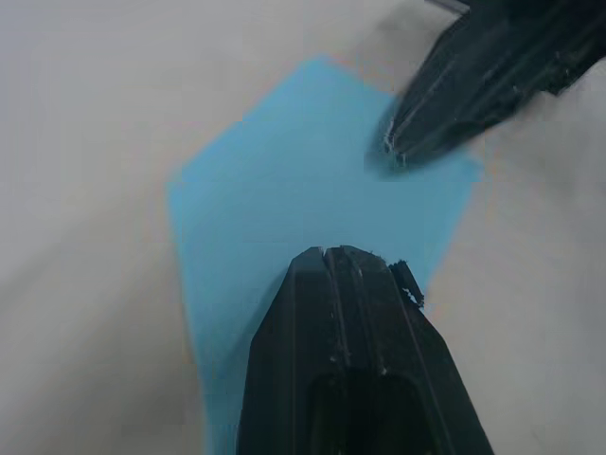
Prompt: Distance from the blue sheet at pixel <285, 190> to the spot at pixel <25, 290>?
Response: About 0.071 m

Prompt: Distance from the spot at pixel <314, 206> to the spot at pixel <189, 362>?
Response: About 0.051 m

Prompt: Distance from the spot at pixel <328, 92> to the spot at pixel <187, 157>?
Response: About 0.056 m

Prompt: Distance from the spot at pixel <374, 260> to the spot at pixel <266, 336>?
Response: About 0.027 m

Prompt: how far away is the blue sheet at pixel <285, 190> from the camera in this shot
Response: About 0.109 m

Prompt: What's the distance from my viewpoint to the spot at pixel <187, 157>?
Response: About 0.114 m

Prompt: Range to the spot at pixel <328, 92>?
Response: About 0.134 m

